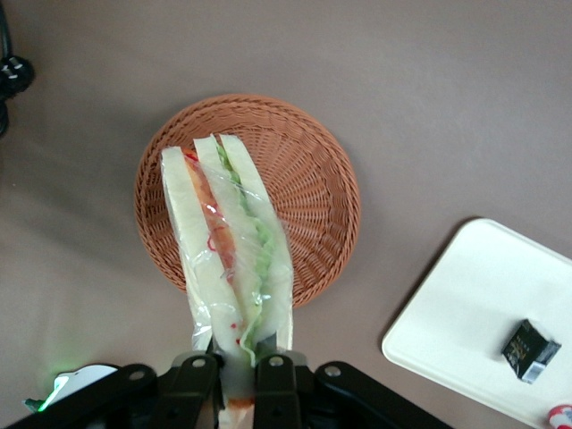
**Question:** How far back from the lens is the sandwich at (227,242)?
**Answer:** The camera is separated from the sandwich at (227,242) by 16.6 cm.

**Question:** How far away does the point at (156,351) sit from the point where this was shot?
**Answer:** Seen from the camera, the point at (156,351) lies at a depth of 59.3 cm.

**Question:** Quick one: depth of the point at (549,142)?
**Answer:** The camera is separated from the point at (549,142) by 44.0 cm.

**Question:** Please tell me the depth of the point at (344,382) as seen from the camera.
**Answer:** From where the picture was taken, the point at (344,382) is about 10.4 cm away.

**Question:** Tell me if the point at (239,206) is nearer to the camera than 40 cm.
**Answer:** Yes

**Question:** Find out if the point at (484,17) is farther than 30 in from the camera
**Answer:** No

